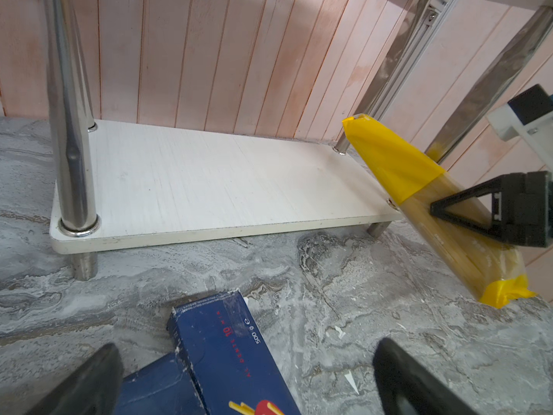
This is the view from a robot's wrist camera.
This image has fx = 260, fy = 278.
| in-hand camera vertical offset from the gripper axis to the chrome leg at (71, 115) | Up: 6.4 cm |
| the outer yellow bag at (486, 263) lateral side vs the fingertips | Right |
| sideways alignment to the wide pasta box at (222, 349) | Left: 1.9 cm |
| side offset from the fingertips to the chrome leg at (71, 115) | Left: 10.6 cm |
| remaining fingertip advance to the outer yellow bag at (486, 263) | 16.0 cm |
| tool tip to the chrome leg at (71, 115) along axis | 10.5 cm |
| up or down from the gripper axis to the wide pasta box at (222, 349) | Down |
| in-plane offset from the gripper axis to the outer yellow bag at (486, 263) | Right: 26.3 cm / down: 8.8 cm |
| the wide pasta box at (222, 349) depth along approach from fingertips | 7.9 cm |
